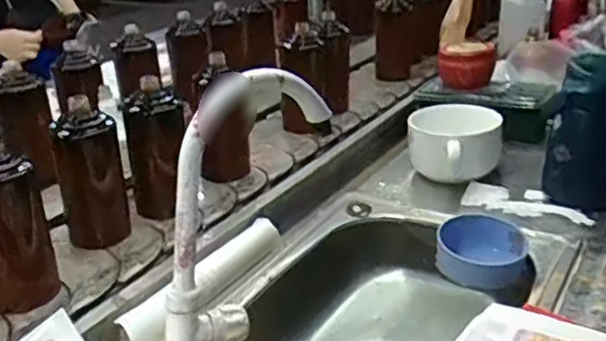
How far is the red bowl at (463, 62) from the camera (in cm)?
122.2
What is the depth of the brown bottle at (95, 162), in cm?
82.4
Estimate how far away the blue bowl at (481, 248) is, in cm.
83.2
